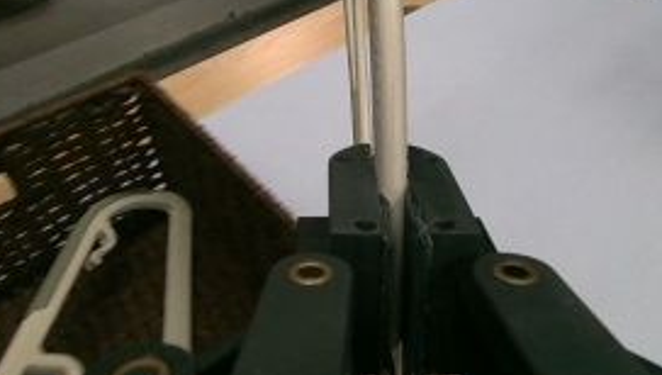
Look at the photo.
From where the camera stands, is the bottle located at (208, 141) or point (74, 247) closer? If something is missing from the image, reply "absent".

absent

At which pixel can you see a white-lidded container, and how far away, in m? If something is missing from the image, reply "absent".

absent

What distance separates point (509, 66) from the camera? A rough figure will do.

About 0.53 m.

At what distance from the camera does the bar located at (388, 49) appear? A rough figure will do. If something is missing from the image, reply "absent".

About 0.09 m.

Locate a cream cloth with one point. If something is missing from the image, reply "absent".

absent

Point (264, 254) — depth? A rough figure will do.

About 0.30 m.

